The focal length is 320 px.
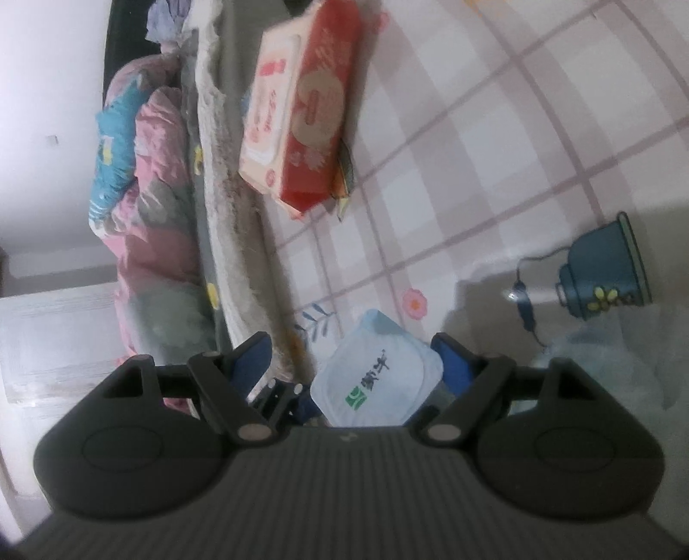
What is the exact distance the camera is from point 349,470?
4.7cm

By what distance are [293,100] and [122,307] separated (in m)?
0.54

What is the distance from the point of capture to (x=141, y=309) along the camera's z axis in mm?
496

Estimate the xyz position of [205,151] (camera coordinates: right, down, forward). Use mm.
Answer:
(-216, -169, 427)

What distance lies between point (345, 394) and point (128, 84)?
3.602 feet

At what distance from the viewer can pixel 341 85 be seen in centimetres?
22.5

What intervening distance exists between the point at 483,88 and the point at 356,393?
17.4cm

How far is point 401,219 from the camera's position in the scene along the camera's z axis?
215 mm

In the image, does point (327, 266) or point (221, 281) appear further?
point (221, 281)

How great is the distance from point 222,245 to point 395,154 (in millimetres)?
235

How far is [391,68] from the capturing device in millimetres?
202

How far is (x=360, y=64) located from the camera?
225 millimetres

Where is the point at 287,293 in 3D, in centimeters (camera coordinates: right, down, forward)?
(-6.7, 3.2, 34.7)

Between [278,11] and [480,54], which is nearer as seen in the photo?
[480,54]

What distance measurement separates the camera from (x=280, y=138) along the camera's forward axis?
0.774 feet

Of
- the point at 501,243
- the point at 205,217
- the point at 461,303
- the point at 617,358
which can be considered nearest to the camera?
the point at 617,358

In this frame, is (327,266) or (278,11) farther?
(278,11)

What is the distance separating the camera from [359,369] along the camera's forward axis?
0.457 feet

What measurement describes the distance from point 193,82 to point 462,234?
70.9 centimetres

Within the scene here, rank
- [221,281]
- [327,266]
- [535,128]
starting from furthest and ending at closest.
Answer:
1. [221,281]
2. [327,266]
3. [535,128]

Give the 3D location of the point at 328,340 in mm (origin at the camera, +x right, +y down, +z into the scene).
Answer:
(-19, 74, 303)

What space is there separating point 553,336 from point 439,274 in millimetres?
81

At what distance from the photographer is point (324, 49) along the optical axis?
0.20 meters
